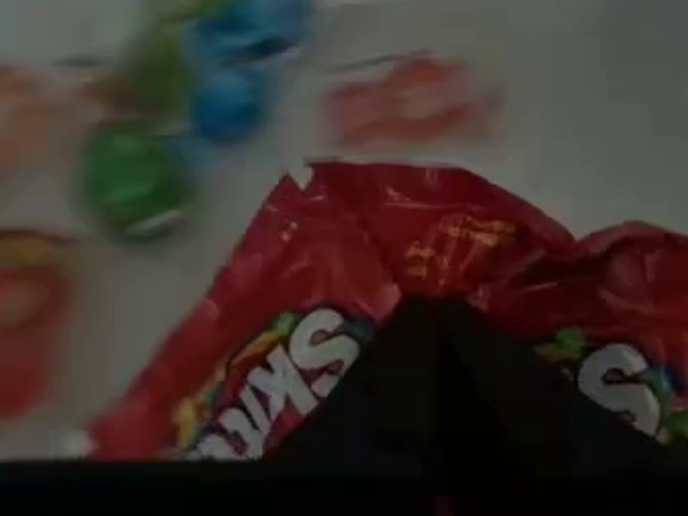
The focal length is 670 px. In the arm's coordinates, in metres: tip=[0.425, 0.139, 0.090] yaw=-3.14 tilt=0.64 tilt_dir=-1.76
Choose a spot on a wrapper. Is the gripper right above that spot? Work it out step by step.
Wrapper: at (426, 283)
Where the gripper would land: (377, 364)
Offset right in the picture ≈ -0.003 m
Offset up in the picture ≈ 0.007 m
Picture right, in the arm's axes = (cos(yaw), sin(yaw)) = (cos(-3.14), sin(-3.14)) = (-1.000, -0.002)
Picture up, in the arm's axes = (-sin(yaw), cos(yaw)) = (0.002, -1.000)
Move = offset right · picture right + offset up · picture up = -0.003 · (-1.000, -0.002) + 0.007 · (0.002, -1.000) = (0.003, -0.007) m
New position = tip + move = (0.425, 0.139) + (0.003, -0.007) = (0.428, 0.132) m
Length of the move = √(0.003² + (-0.007)²) = 0.008 m
Lined up (within 0.02 m)? 0.008 < 0.02, so yes
